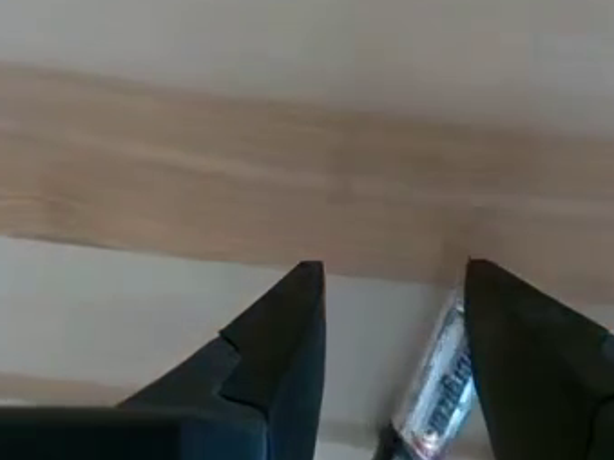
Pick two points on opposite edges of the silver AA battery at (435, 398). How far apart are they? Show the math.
True size ≈ 1.4 cm
Endpoints: (409, 385), (467, 414)
Apparent size = √((467 - 409)² + (414 - 385)²) = 65 px
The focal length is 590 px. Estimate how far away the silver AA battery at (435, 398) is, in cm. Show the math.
Depth = focal length · true size / apparent size = 590 · 1.4 / 65 = 12.7 cm
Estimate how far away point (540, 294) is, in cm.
8.8
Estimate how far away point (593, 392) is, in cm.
6.1
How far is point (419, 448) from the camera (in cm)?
13.7
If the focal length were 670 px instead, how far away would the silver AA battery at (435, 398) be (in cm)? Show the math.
Depth = focal length · true size / apparent size = 670 · 1.4 / 65 = 14.4 cm
